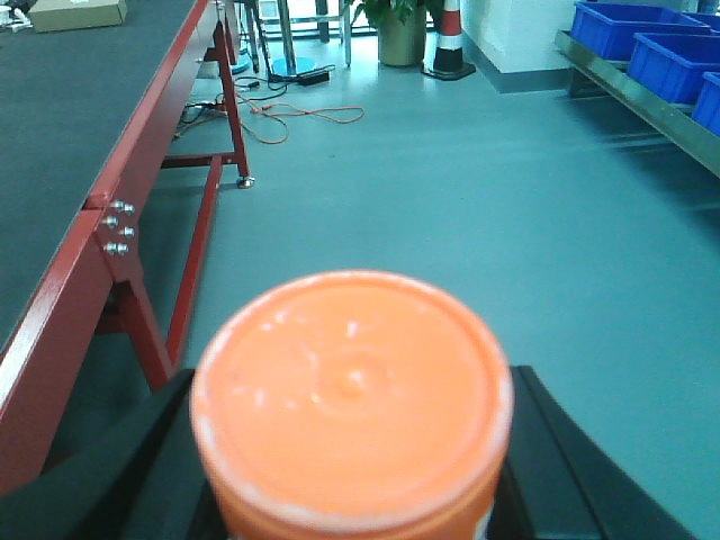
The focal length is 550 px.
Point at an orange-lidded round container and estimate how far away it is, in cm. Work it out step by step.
Position in the image: (351, 388)
Edges: (190, 405), (512, 405)
Apparent size = 512 − 190 = 322 px
Actual size ≈ 4.9 cm
Distance from the camera = focal length × actual size ÷ apparent size = 550 × 4.9 ÷ 322 = 8.4 cm
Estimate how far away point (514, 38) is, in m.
2.52
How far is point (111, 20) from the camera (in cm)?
141.7
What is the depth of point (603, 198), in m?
2.04
